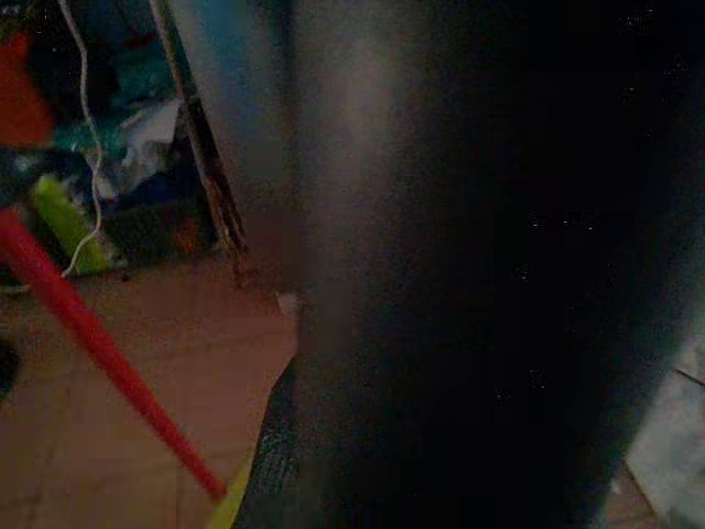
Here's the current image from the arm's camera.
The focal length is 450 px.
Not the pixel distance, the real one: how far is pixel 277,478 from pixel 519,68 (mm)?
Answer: 62 mm.
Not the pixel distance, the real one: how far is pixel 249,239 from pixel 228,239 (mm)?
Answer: 257 mm.
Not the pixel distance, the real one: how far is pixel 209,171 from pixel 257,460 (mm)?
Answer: 1162 mm.
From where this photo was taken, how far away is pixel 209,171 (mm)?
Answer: 1149 mm.
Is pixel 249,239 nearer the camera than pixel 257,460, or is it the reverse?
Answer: Pixel 257,460.
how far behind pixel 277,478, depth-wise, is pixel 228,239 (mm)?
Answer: 1153 mm.
